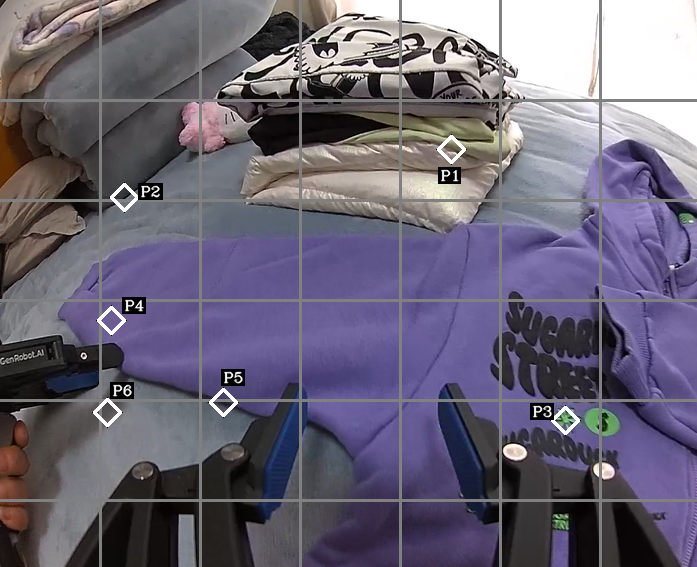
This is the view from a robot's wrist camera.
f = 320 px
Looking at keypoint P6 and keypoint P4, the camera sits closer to keypoint P6.
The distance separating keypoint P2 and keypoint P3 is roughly 72.8 centimetres.
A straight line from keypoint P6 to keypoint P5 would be 11.1 centimetres long.
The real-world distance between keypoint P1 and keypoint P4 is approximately 35.4 centimetres.
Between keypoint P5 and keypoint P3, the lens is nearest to keypoint P3.
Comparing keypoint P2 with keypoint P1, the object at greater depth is keypoint P2.
